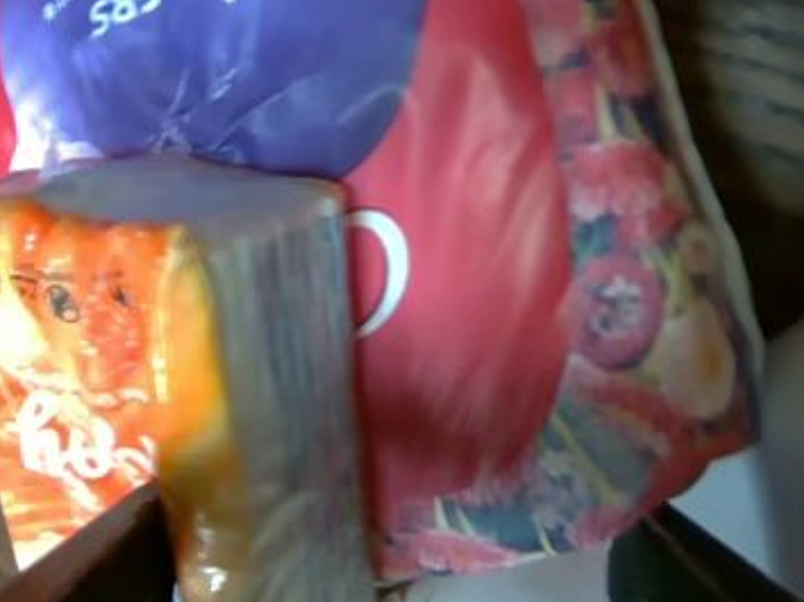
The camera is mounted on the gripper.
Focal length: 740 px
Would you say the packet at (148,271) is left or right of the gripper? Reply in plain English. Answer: Left!
